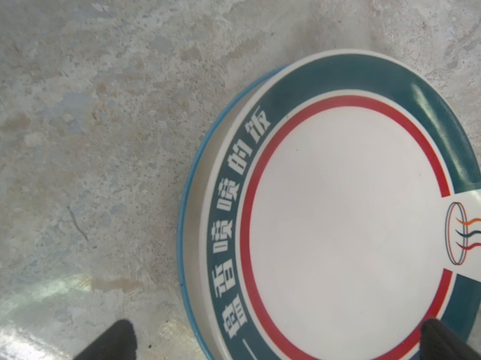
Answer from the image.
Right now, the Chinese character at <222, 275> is 5cm from the gripper tips.
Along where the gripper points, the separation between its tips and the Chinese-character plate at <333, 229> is 10cm.
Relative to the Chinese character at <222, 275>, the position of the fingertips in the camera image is lower.
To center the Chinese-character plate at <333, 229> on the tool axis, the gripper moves 4cm right and 4cm down.
